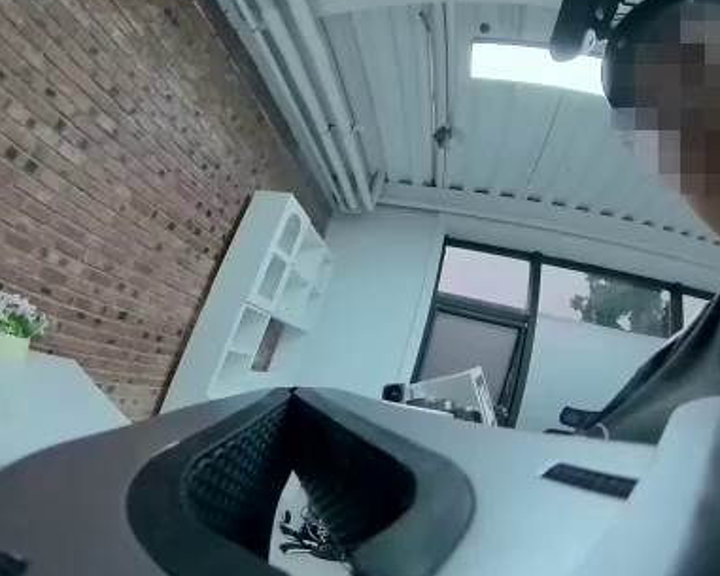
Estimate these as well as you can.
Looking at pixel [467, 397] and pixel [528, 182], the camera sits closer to pixel [467, 397].
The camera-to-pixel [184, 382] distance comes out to 1.2 m.
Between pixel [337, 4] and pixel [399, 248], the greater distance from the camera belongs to pixel [399, 248].
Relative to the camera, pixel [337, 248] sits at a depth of 2.7 m.
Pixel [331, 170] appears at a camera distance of 2.2 m.
